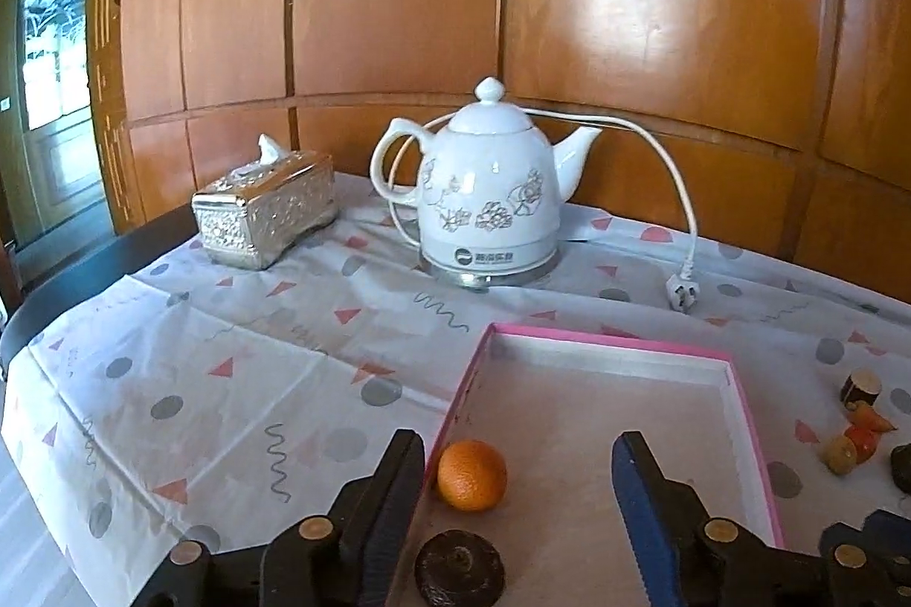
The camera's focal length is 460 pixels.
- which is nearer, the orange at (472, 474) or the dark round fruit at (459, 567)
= dark round fruit
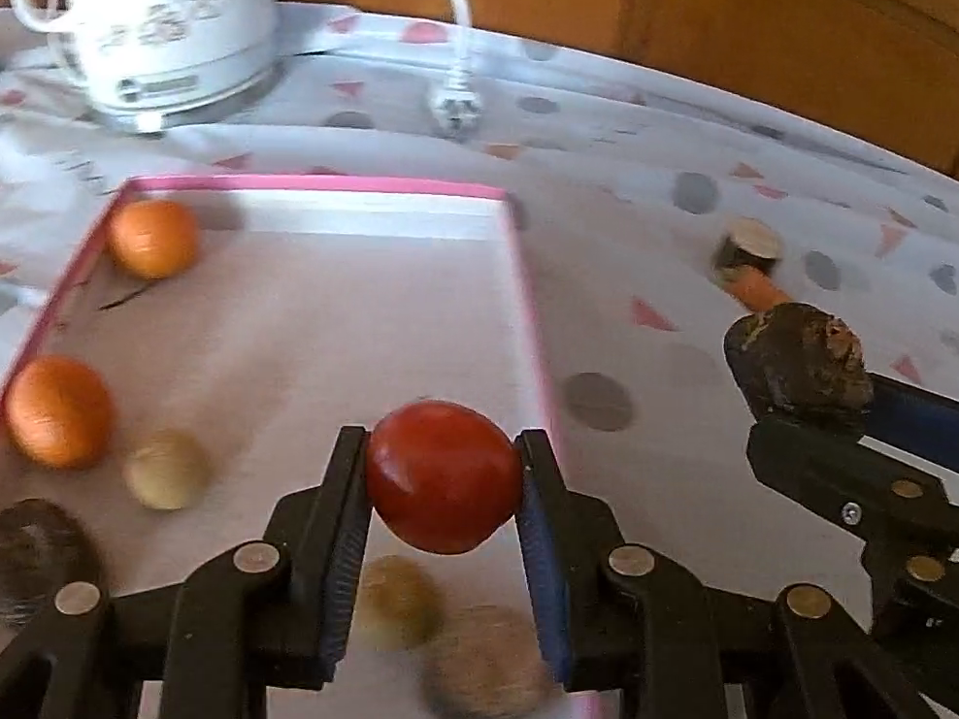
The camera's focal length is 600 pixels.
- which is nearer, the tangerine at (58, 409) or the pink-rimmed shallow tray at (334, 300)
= tangerine
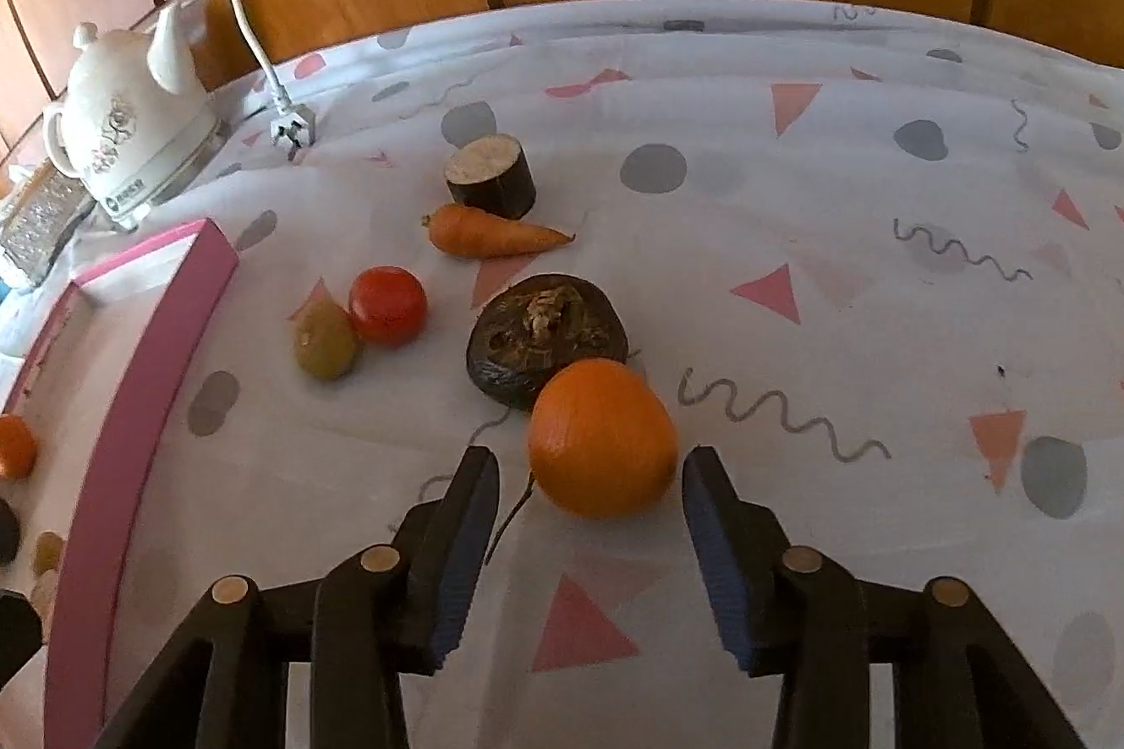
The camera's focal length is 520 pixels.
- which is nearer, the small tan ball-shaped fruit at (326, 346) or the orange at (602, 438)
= orange
